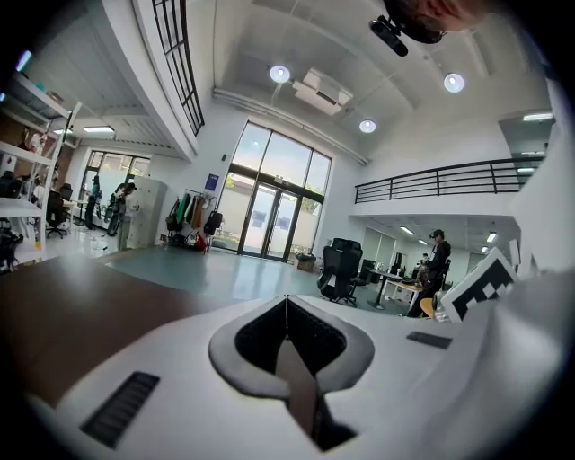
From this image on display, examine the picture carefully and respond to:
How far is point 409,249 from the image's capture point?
5.634 m

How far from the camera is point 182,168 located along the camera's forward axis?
310.6cm

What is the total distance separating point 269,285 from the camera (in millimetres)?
2550

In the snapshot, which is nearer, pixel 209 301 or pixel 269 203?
pixel 209 301

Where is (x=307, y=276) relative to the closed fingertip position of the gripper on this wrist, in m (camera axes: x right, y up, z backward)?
(0.612, -1.296, -3.668)

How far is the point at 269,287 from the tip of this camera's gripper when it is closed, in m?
2.624

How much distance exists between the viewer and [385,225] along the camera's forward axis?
550.6cm

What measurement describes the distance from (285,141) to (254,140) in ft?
3.695

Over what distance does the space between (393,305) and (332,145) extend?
5.607m

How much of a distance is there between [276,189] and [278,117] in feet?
8.047

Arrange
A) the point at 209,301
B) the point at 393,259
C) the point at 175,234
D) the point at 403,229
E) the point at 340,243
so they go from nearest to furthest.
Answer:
1. the point at 209,301
2. the point at 340,243
3. the point at 175,234
4. the point at 403,229
5. the point at 393,259

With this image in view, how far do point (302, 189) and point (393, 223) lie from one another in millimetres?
4054

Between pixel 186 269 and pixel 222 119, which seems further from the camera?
pixel 222 119

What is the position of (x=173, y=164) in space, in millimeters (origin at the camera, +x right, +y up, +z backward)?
(-3188, 1844, -2992)

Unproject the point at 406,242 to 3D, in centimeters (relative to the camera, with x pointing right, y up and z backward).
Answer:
(640.4, -66.7, -583.7)

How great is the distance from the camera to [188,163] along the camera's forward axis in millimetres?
3151

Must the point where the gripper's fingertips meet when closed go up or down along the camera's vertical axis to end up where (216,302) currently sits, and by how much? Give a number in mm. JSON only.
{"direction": "down", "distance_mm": 215}

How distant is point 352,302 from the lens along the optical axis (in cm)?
235.0

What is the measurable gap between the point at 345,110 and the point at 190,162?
5.465 m

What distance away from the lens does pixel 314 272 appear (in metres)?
4.322

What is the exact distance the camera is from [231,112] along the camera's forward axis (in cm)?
344.7

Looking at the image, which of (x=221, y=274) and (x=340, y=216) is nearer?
(x=221, y=274)

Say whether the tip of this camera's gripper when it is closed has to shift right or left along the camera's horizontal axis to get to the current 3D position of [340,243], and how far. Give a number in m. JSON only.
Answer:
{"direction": "right", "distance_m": 0.735}

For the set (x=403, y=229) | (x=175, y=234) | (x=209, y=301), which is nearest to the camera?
(x=209, y=301)

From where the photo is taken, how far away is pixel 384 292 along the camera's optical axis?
3809 millimetres

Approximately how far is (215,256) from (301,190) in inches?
138.70

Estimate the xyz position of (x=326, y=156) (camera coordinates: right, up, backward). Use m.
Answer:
(1.656, 2.998, -5.069)
